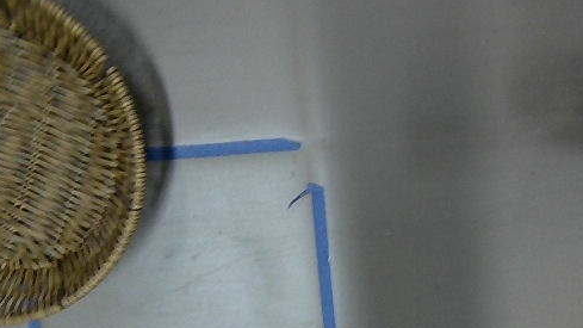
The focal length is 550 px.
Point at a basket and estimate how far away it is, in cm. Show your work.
Position in the image: (49, 140)
Opposite edges: (50, 1), (50, 313)
Span in the image = 313 − 1 = 312 px
Actual span ≈ 21.2 cm
Distance = focal length × actual span ÷ span in the image = 550 × 21.2 ÷ 312 = 37.4 cm
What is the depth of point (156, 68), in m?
0.392
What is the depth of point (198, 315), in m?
0.434
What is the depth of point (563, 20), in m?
0.381
